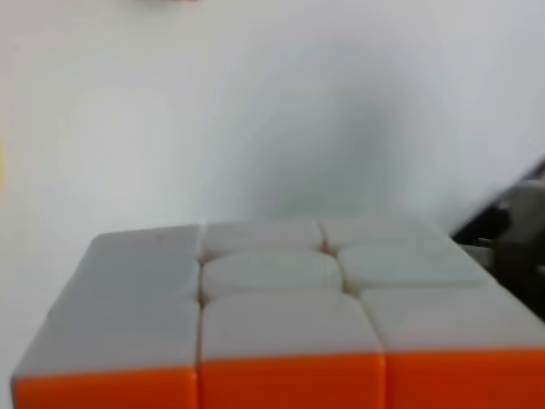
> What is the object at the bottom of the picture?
A puzzle cube
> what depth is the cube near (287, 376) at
Around 0.071 m.
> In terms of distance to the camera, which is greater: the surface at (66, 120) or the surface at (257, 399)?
The farther one is the surface at (66, 120).
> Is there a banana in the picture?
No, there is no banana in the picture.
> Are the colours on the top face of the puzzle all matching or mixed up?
They all match; the whole top face is white.
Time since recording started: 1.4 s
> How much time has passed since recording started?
1.4 s
